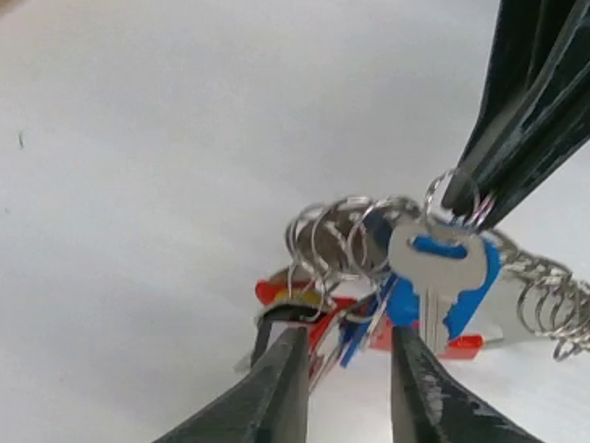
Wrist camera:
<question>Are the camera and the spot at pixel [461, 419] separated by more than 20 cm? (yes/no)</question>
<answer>No</answer>
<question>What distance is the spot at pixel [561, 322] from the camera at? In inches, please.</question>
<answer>The camera is 7.3 in from the spot at pixel [561, 322].</answer>
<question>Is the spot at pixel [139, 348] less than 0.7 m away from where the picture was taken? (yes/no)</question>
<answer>Yes</answer>
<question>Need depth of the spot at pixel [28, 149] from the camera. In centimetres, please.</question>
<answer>The depth is 30.8 cm.</answer>
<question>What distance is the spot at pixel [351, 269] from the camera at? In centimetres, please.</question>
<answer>Roughly 16.2 cm.</answer>
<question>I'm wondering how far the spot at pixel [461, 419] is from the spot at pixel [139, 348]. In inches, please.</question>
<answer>That's roughly 8.1 in.</answer>
